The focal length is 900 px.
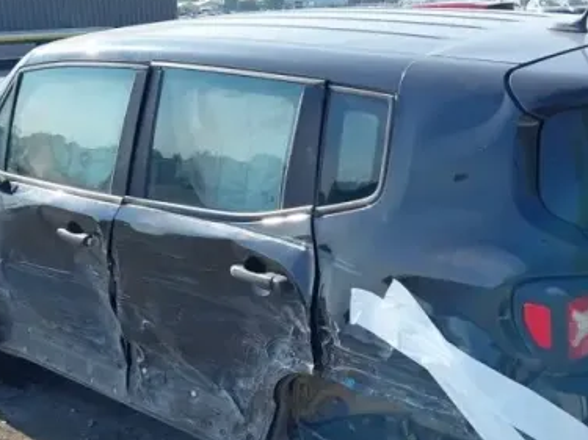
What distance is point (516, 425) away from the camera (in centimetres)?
246

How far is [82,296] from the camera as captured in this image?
3.68m

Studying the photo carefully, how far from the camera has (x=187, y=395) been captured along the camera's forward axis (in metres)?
3.42

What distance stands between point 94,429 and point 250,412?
1.31 metres

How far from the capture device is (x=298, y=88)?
9.76 ft

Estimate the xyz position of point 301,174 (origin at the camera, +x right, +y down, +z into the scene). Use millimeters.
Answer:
(26, -148, 2920)

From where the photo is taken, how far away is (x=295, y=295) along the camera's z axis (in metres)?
2.89

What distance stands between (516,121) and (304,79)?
0.76 meters

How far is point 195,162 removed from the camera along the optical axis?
3.28 m

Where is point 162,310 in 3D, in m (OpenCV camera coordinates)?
(-0.49, 0.34, 3.35)

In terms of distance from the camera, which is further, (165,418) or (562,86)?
(165,418)

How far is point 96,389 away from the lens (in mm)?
3820

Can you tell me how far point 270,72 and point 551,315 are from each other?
1277 millimetres

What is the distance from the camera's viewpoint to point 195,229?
10.4ft

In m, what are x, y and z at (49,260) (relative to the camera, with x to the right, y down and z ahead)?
(-1.03, 0.17, 3.78)

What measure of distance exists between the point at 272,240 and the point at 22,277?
1.53m

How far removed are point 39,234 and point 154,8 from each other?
40.1m

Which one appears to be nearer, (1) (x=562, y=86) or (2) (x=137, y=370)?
(1) (x=562, y=86)

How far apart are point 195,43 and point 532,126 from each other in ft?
4.69

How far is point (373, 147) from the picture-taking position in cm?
276

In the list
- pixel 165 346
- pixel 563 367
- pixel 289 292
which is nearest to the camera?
pixel 563 367

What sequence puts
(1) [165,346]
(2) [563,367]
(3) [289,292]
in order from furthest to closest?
(1) [165,346]
(3) [289,292]
(2) [563,367]

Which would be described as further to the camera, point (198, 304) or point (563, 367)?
point (198, 304)
